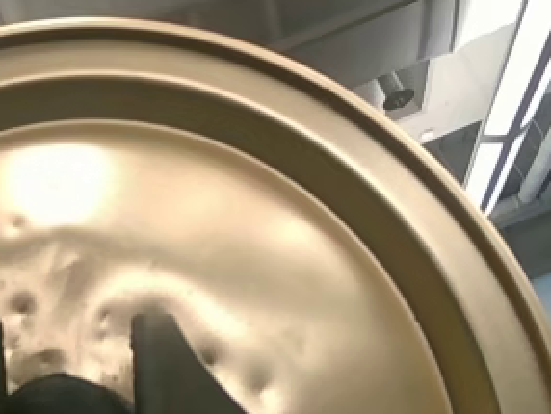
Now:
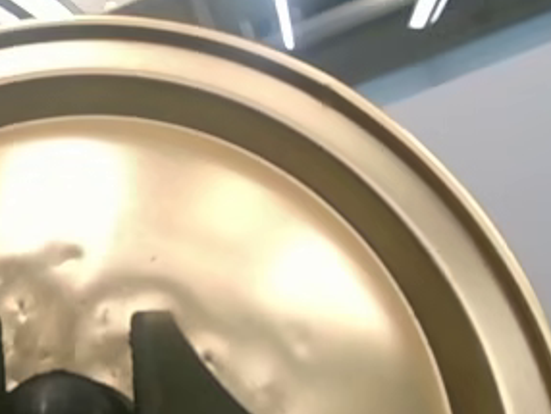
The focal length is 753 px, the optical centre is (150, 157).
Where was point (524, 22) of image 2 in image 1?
out of view
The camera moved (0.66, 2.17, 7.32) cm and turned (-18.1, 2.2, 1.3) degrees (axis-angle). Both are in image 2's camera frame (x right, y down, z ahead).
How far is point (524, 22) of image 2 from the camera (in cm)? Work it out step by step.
Same point in image 1: out of view, so can't triangulate
Depth by eye ≈ 499.4 cm
